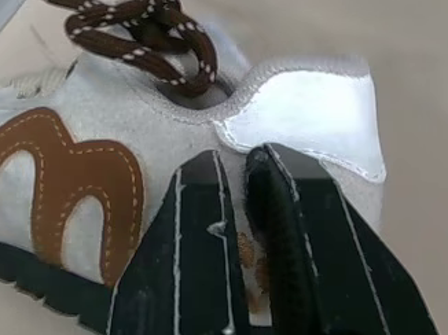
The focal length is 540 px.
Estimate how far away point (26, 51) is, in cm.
28.0
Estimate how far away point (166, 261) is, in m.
0.067
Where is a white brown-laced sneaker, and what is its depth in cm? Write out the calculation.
Position in the image: (37, 181)
Edge pixels: (73, 313), (225, 35)
Size in pixels = √((225 - 73)² + (313 - 35)²) = 317 px
True size ≈ 8.0 cm
Depth = focal length × true size / size in pixels = 540 × 8.0 / 317 = 13.6 cm
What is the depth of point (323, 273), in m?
0.065
